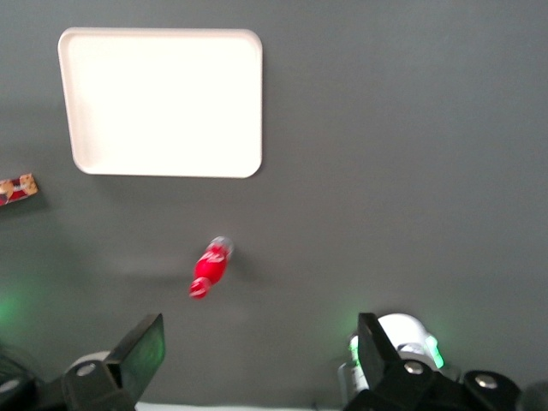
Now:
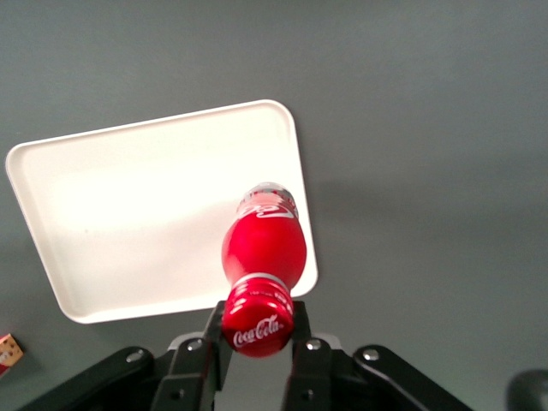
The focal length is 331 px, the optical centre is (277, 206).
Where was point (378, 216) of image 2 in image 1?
[309, 134]
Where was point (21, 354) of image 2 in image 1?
[36, 190]
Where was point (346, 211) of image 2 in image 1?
[288, 126]
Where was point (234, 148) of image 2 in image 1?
[218, 64]
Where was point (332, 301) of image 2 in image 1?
[268, 192]
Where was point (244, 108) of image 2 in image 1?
[229, 37]
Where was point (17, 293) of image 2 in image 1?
[45, 141]
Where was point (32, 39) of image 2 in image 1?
out of view
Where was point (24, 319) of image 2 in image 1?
[46, 163]
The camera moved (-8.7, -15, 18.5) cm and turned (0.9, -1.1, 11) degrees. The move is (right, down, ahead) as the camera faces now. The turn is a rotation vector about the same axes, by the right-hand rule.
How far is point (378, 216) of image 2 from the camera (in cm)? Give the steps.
Same point in image 1: (309, 134)
Lens distortion: small
Corrected for the turn = (309, 134) rotated by (-0.9, 1.1, -11) degrees = (301, 134)
Shift in y = 134 − 216 = -82 px
Pixels from centre = 134 − 206 = -72 px
Depth = (focal length × move down − pixels from centre × move ahead) ÷ shift = (331 × (-15) − (-72) × 18.5) ÷ (-82) = (-4965 − (-1332)) ÷ (-82) = -3633 ÷ (-82) = 44.3 cm
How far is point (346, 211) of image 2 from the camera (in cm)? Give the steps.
Same point in image 1: (288, 126)
Lens distortion: small
Corrected for the turn = (288, 126) rotated by (-0.9, 1.1, -11) degrees = (279, 130)
Shift in y = 130 − 211 = -81 px
Pixels from centre = 130 − 206 = -76 px
Depth = (focal length × move down − pixels from centre × move ahead) ÷ shift = (331 × (-15) − (-76) × 18.5) ÷ (-81) = (-4965 − (-1406)) ÷ (-81) = -3559 ÷ (-81) = 43.9 cm
